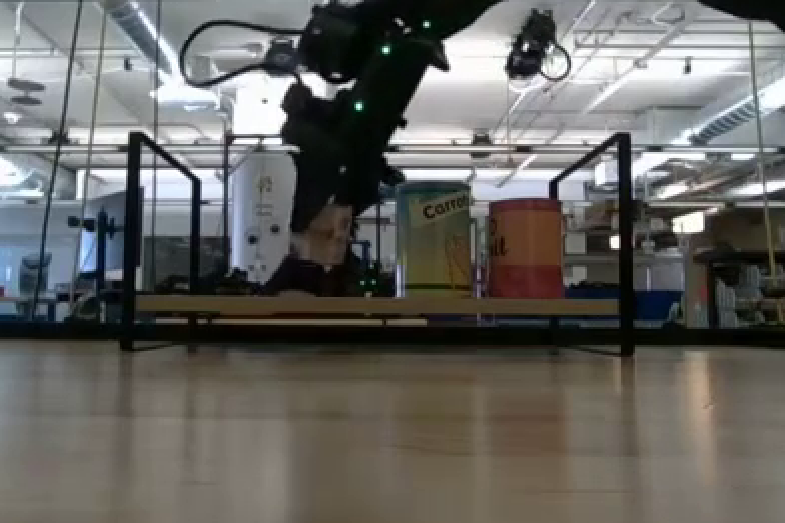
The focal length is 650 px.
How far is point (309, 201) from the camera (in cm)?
62.3
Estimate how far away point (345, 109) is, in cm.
63.5
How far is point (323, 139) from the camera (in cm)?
56.3
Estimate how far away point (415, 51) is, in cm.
61.3
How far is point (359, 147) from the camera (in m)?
0.62
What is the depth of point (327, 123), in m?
0.64
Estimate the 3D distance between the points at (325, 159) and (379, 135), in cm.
8.7
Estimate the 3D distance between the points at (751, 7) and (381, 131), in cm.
31.3
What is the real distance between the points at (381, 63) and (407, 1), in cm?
6.0
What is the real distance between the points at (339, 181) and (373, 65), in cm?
11.8
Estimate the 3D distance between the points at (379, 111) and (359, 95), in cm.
2.6
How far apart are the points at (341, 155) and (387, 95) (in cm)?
9.1
